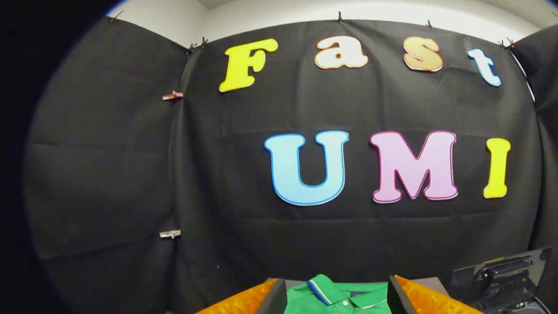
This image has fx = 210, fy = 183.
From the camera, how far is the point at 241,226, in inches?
33.7
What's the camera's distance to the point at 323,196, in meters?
0.776
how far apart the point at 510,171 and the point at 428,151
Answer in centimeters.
51.3
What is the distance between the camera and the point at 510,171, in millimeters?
542
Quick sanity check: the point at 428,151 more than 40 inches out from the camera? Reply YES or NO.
NO
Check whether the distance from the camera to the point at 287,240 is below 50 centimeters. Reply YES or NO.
NO
